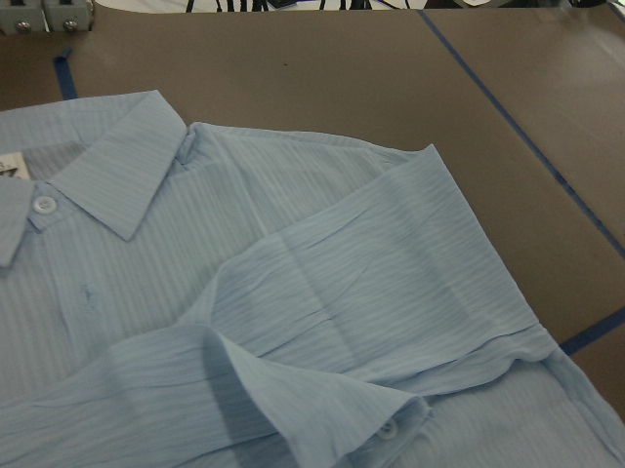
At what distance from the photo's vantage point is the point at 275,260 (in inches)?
11.90

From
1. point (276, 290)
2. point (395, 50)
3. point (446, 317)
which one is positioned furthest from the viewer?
point (395, 50)

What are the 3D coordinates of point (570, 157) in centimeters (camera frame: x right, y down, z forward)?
(26.5, -8.2, 46.7)

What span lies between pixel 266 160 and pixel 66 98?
15.0 centimetres

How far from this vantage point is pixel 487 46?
0.545 m

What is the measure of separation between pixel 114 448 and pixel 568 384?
0.940 ft

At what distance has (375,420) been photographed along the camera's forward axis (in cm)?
26.0

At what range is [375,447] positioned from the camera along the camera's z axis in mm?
254

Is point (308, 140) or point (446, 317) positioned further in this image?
point (308, 140)

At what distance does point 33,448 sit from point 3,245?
0.114m

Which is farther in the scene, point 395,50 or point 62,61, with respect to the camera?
point 395,50

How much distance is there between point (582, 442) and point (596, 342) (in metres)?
0.082

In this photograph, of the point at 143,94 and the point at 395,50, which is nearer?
the point at 143,94

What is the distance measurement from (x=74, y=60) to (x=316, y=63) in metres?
0.208

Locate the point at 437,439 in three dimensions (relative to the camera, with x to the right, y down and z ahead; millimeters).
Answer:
(73, 119, 265)

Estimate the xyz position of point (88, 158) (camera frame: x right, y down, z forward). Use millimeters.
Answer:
(-150, -52, 304)

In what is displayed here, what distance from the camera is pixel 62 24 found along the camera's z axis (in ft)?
1.159

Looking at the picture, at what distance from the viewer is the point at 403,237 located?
34.2 centimetres

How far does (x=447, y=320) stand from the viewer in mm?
312

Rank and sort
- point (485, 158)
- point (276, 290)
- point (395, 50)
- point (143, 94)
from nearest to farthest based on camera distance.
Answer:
point (276, 290)
point (143, 94)
point (485, 158)
point (395, 50)

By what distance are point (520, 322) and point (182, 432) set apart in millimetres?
231

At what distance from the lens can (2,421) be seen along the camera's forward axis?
215 millimetres

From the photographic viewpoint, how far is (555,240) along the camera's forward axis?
15.40 inches
